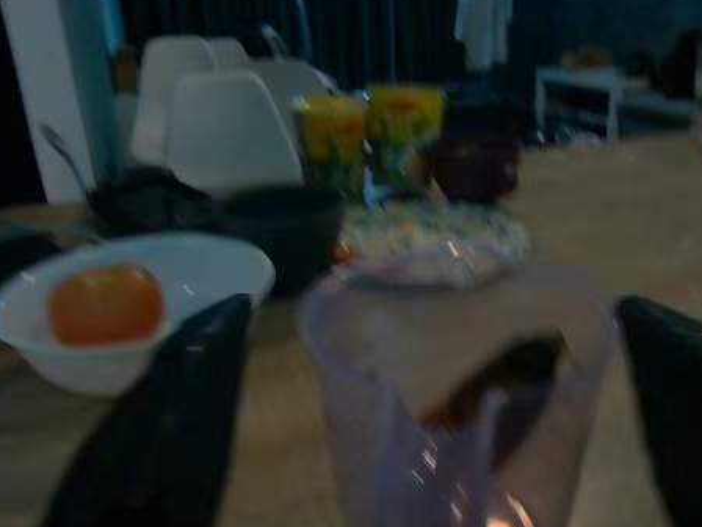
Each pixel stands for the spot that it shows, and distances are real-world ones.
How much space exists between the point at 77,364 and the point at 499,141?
0.451 meters

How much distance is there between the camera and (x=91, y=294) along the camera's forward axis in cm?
33.6

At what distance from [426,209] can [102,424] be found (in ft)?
1.769

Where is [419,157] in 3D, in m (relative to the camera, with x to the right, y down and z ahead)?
(0.068, -0.105, 0.619)

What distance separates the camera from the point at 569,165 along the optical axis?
0.750 m

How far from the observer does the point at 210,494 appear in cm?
8.8

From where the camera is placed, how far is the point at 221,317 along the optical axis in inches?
3.97

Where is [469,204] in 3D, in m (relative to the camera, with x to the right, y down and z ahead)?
(0.114, -0.057, 0.597)

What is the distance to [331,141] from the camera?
0.606 meters

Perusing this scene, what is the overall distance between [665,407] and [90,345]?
300 mm

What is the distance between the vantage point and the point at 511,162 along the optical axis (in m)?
0.565

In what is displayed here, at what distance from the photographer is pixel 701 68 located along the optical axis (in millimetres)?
806

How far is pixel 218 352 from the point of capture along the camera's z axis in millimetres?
94

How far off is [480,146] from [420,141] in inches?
2.33

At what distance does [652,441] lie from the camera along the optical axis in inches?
3.75

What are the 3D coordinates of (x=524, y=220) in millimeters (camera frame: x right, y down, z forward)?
(162, -40, 579)
